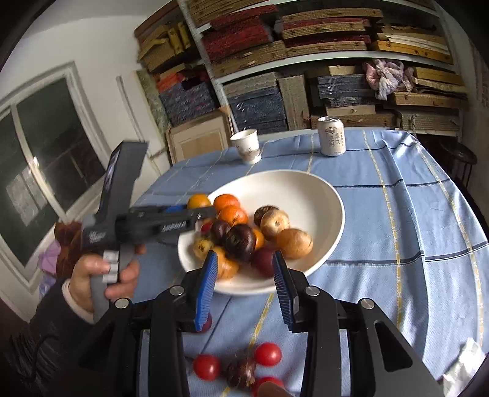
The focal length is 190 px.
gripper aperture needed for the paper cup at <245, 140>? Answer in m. 0.060 m
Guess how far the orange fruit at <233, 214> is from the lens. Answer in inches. 10.8 in
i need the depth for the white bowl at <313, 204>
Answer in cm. 28.9 cm
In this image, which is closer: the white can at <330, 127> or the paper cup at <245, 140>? the white can
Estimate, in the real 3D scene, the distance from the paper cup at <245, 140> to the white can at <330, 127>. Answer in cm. 21.4 cm
